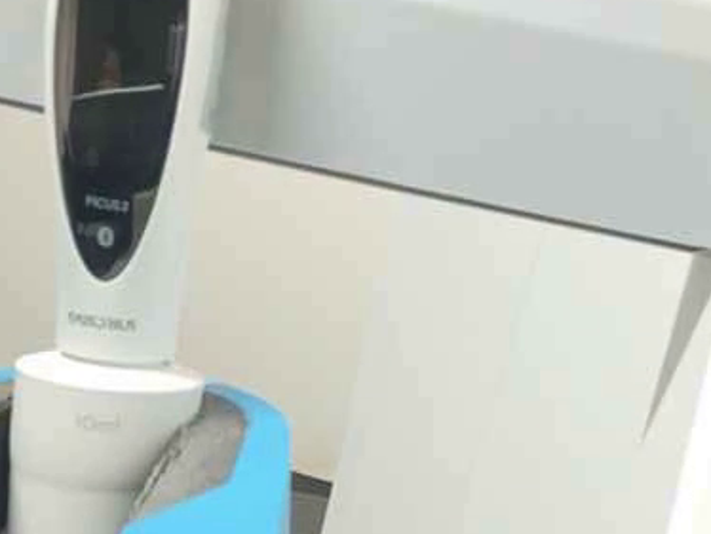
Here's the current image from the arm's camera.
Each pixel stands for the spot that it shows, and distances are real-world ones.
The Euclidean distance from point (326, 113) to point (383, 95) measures 1.3 centimetres.
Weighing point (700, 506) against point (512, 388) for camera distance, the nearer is point (700, 506).
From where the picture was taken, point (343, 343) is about 87.0 centimetres away.
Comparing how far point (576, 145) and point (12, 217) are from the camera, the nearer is point (576, 145).
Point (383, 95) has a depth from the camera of 17.8 centimetres.
